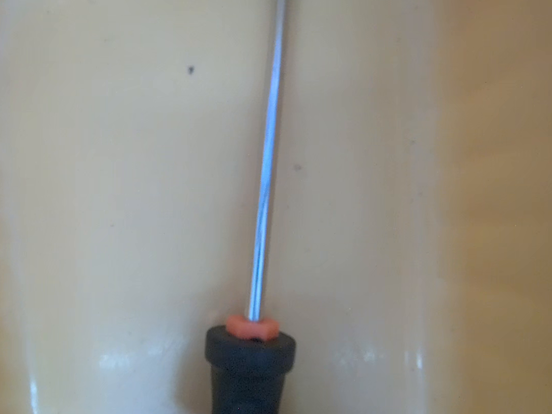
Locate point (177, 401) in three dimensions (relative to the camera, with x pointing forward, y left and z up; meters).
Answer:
(0.106, 0.033, -0.062)

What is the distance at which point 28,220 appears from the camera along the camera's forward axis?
0.102 metres

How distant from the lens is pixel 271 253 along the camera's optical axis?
0.356 ft

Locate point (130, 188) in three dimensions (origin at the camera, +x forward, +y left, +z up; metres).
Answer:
(0.105, 0.047, 0.005)

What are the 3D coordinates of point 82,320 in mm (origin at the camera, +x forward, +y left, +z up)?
(104, 65, -35)

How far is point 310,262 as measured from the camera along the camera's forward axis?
0.359 ft

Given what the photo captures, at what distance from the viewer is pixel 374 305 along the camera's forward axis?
110mm

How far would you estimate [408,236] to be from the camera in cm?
11.1

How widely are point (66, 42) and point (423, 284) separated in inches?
5.13

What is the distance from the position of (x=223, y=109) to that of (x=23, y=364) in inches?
4.10

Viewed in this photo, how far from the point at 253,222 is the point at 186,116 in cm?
3.7

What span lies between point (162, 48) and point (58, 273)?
7.5 cm

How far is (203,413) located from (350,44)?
0.117m

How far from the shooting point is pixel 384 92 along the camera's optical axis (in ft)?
0.361

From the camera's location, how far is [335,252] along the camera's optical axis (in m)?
0.110

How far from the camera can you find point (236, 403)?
0.084 m

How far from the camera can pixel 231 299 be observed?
0.107 metres
